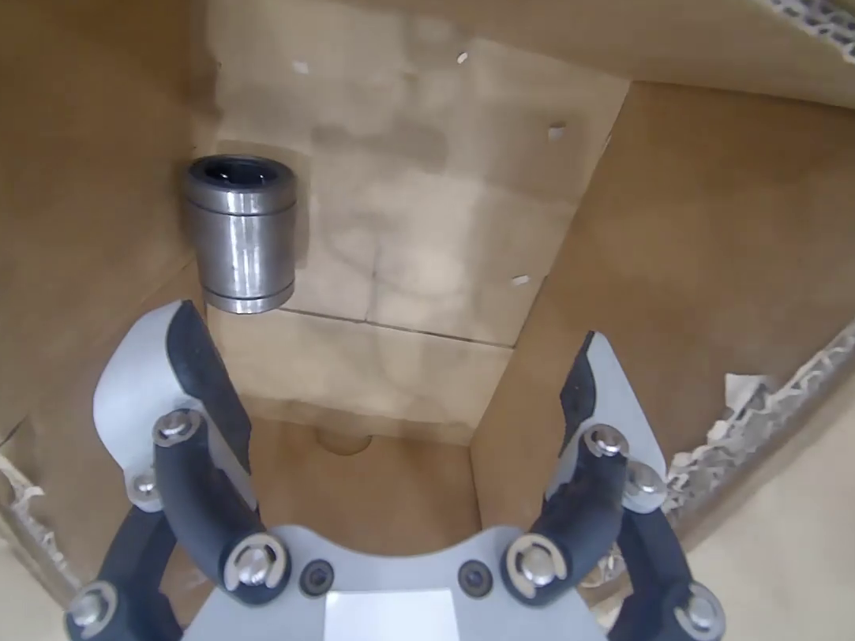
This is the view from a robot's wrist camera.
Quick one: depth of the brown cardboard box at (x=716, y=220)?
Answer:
The depth is 12.6 cm.
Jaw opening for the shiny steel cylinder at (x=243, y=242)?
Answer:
5.1 cm or so.
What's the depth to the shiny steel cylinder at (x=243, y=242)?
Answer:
Somewhere near 17.8 cm.
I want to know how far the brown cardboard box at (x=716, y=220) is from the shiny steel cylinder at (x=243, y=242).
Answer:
About 19.2 cm apart.
